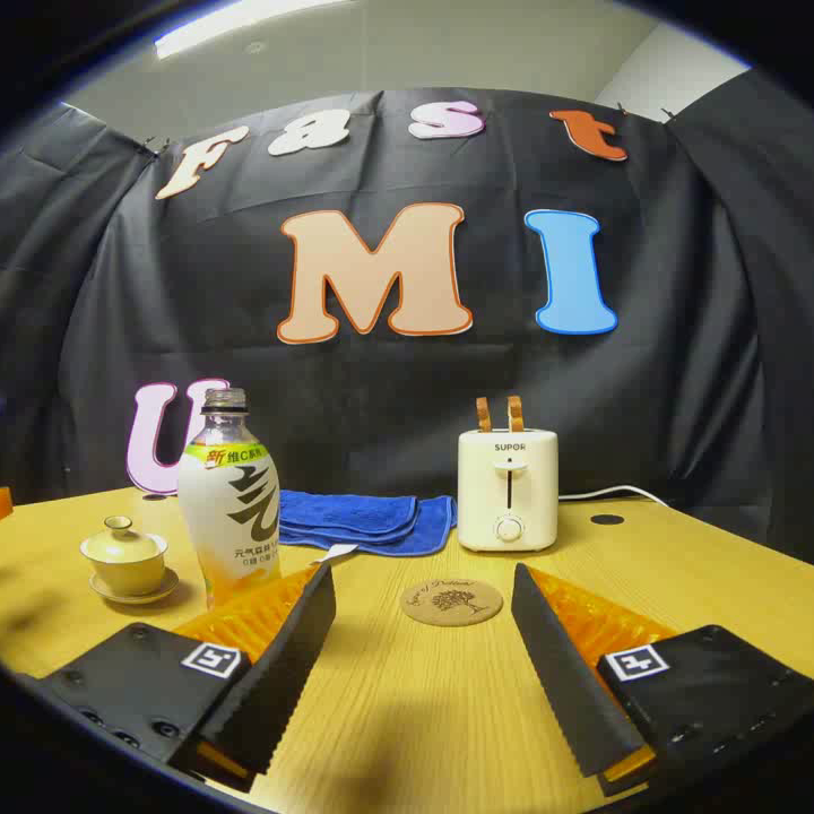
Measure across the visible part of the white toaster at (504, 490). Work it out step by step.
Physical size ≈ 12.9 cm
Opposite edges: (458, 490), (556, 490)
Apparent size = 556 - 458 = 98 px
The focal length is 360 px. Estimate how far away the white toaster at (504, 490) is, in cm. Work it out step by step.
Distance from the camera = focal length × physical size / apparent size = 360 × 12.9 / 98 = 47.4 cm
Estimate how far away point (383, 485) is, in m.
0.751
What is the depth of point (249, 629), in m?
0.084
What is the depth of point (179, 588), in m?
0.277
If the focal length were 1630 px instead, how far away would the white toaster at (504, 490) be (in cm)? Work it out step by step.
Distance from the camera = focal length × physical size / apparent size = 1630 × 12.9 / 98 = 214.6 cm
